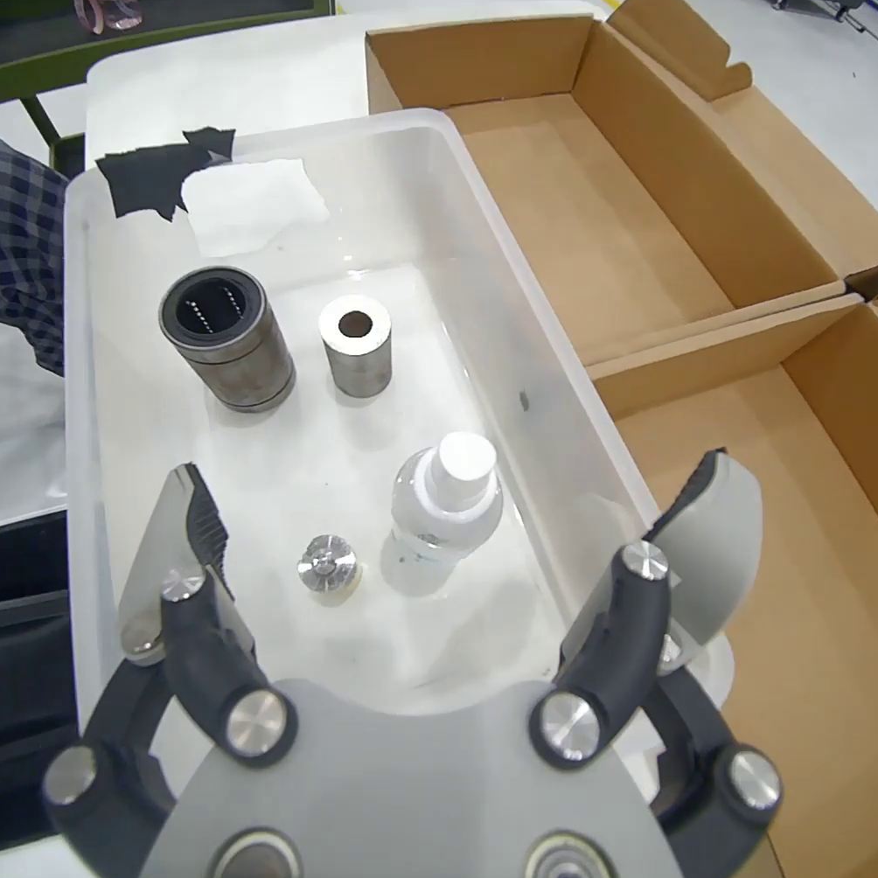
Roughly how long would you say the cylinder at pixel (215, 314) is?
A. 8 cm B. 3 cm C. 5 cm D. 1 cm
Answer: A
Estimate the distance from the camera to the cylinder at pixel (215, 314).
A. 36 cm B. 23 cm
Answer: B
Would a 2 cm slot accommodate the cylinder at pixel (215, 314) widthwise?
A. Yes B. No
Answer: B
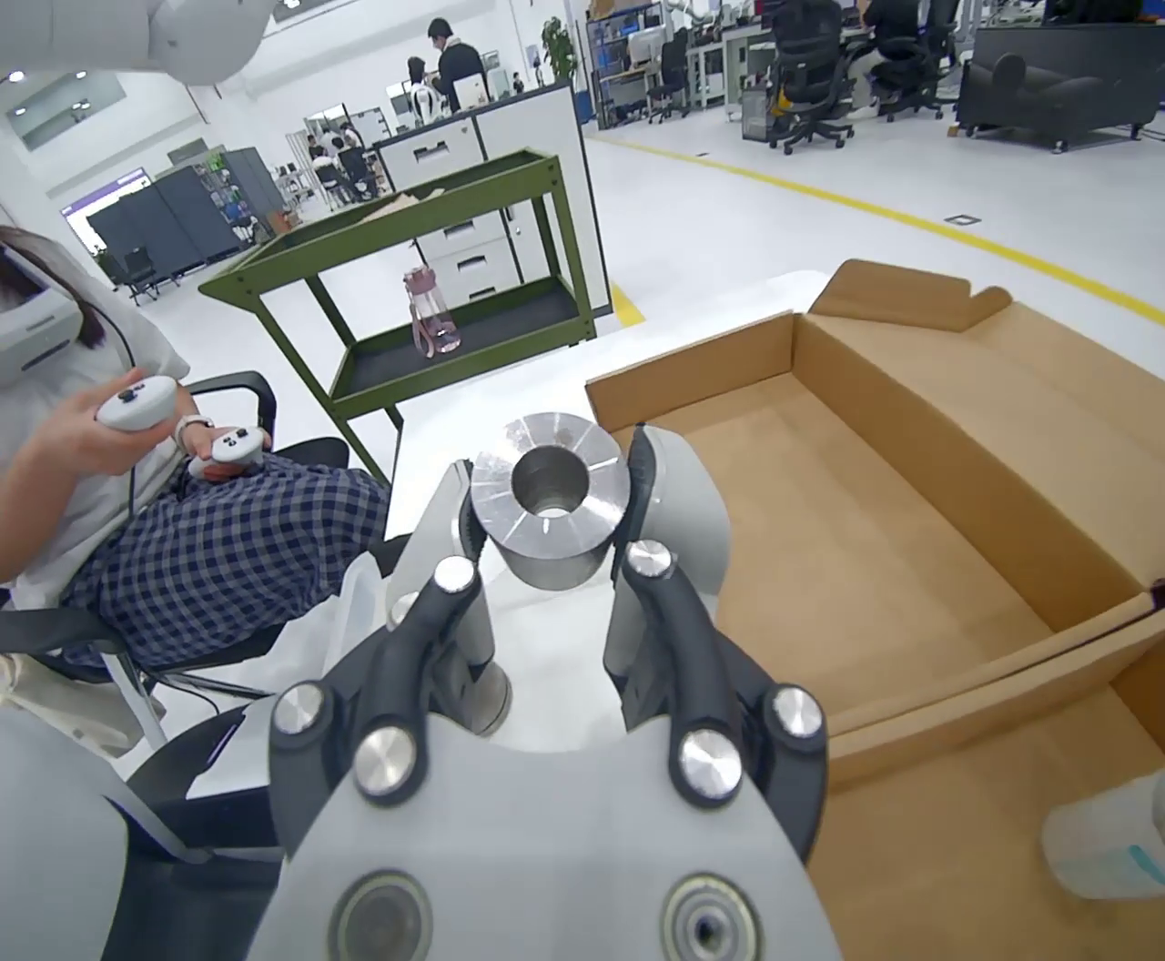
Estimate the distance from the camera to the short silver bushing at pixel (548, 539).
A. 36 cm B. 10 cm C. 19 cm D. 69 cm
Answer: B
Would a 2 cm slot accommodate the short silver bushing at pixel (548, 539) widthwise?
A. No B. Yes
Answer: A
